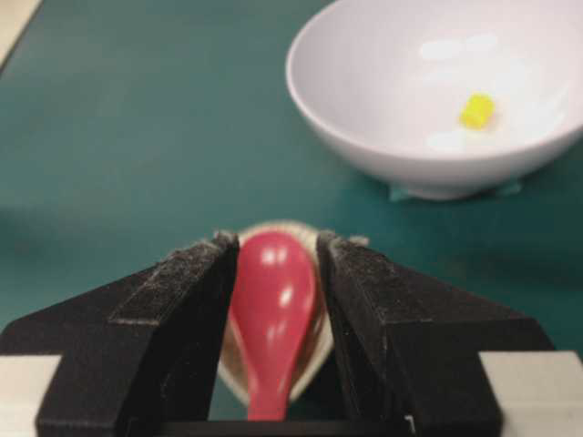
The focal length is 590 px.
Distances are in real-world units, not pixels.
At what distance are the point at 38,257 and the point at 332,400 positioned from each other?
0.614 feet

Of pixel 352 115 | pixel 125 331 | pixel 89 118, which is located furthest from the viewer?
pixel 89 118

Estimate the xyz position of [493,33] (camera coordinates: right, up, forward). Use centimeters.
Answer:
(12.3, 11.7, 35.5)

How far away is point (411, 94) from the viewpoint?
1.160 ft

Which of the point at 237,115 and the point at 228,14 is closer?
the point at 237,115

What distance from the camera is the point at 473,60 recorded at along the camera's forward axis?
36.2 centimetres

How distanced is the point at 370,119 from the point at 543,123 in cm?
9.3

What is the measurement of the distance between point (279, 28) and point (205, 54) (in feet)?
0.207

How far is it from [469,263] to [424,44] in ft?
0.490

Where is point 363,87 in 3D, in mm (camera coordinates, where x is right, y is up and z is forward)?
(45, 83, 351)

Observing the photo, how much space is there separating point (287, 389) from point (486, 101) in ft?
0.636

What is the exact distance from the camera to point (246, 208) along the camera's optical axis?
0.335 meters

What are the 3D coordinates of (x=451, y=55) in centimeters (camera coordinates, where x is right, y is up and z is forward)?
(10.1, 10.5, 36.4)

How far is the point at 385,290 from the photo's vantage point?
106 millimetres

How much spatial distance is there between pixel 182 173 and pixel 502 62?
20.4cm

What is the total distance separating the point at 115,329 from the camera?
8.7 centimetres

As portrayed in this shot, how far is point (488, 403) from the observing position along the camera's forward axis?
0.241ft

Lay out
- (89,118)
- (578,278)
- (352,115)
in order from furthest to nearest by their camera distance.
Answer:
(89,118)
(352,115)
(578,278)

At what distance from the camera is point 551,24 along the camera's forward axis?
329 mm

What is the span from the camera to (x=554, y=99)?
32.1 cm

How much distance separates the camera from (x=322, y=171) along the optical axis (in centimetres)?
34.6

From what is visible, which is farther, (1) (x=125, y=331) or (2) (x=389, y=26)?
(2) (x=389, y=26)
